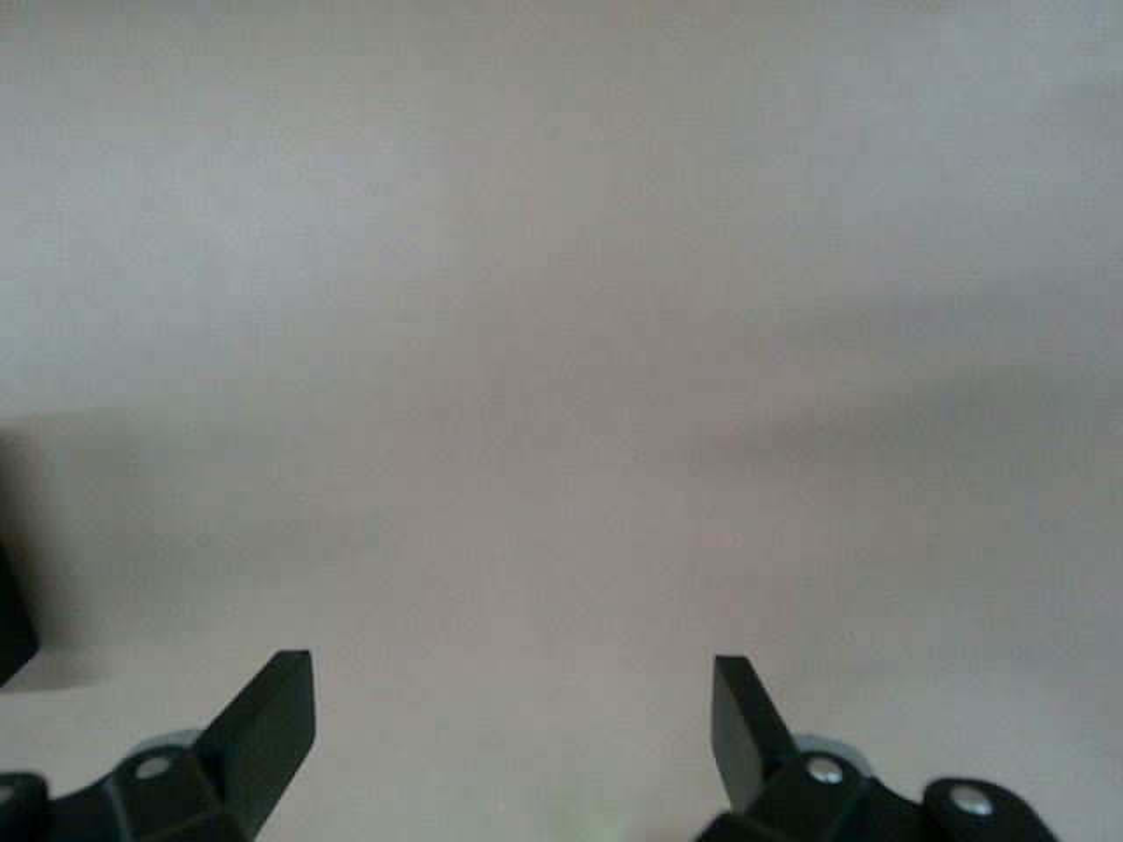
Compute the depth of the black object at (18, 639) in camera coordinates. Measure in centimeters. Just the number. 59.5
